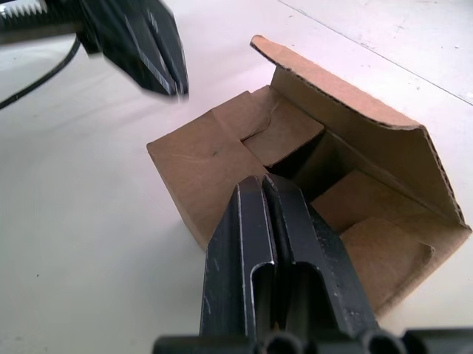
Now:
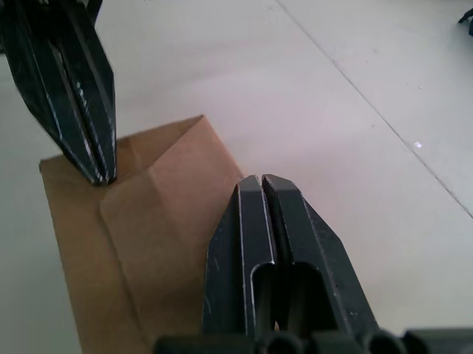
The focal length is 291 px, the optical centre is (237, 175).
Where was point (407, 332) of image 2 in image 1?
on the gripper
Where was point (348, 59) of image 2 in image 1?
[375, 39]
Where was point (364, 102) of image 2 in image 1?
[403, 70]
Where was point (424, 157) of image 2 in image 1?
out of view
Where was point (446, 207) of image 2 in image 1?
out of view
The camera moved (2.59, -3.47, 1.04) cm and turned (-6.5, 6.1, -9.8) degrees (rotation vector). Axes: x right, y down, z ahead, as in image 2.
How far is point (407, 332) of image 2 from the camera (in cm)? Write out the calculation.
In image 1: it moves with the camera, so can't triangulate
Depth by eye ≈ 5.2 cm
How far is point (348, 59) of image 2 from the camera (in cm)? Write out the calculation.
In image 1: (375, 39)
Lens distortion: small
Without the rotation = (375, 39) rotated by (6.5, -6.1, 9.8) degrees = (369, 28)
Parallax in y = 28 - 59 = -31 px
Pixels from centre = 28 - 175 = -147 px
Depth = (focal length * move down - pixels from centre * move ahead) / parallax = (291 * (-3.47) - (-147) * 1.04) / (-31) = (-1009.77 - (-152.88)) / (-31) = -856.89 / (-31) = 27.6 cm
